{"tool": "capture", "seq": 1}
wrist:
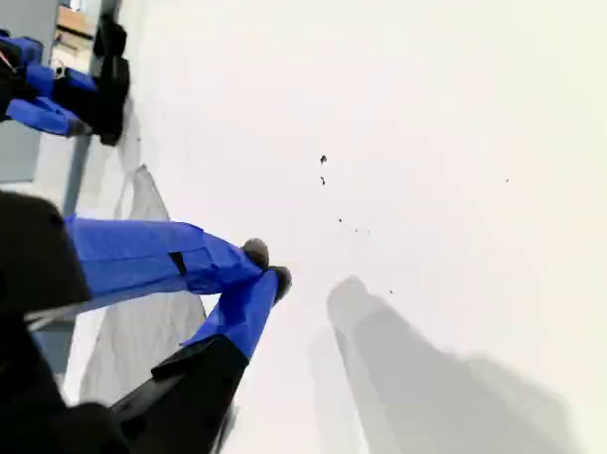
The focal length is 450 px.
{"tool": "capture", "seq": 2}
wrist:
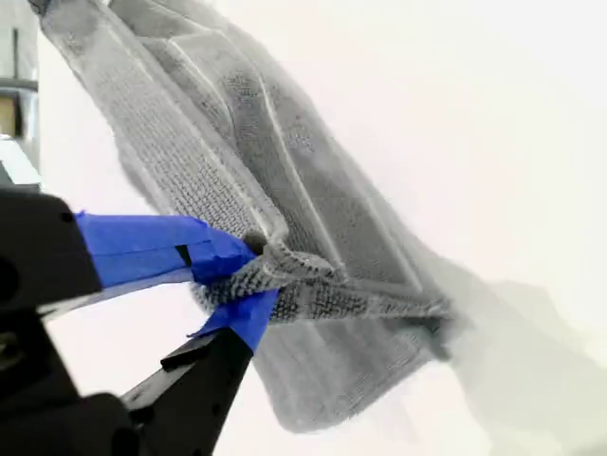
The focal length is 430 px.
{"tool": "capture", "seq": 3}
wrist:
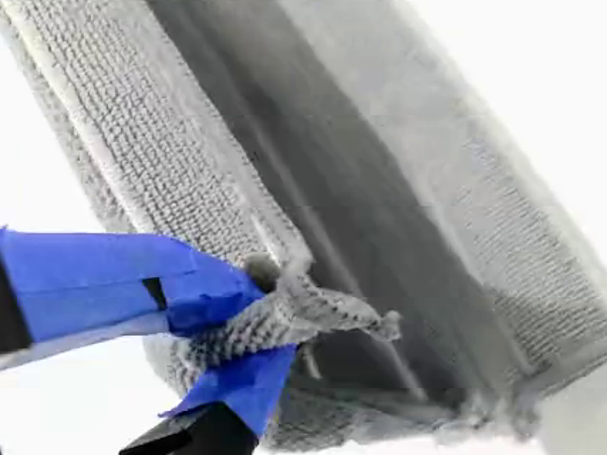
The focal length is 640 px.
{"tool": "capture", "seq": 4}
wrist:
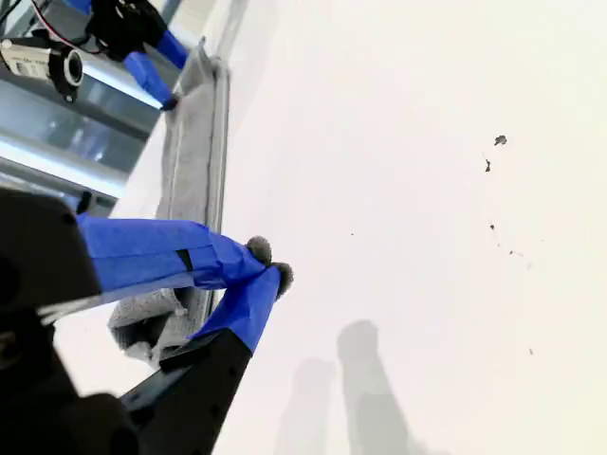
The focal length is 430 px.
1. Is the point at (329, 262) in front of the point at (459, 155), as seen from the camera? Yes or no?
no
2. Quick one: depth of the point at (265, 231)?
22.7 cm
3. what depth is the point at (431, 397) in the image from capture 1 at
11.3 cm
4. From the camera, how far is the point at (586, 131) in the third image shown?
14.9 cm
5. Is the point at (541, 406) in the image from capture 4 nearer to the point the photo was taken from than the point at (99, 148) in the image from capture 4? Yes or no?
yes
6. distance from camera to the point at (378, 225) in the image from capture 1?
13.3 cm
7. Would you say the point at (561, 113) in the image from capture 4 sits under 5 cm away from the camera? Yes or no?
no
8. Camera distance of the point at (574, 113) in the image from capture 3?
15.1 cm
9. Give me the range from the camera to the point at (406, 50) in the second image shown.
17.7 cm
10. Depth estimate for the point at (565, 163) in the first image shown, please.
9.5 cm
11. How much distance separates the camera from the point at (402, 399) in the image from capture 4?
12.8 cm
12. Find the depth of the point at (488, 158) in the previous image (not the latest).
16.7 cm
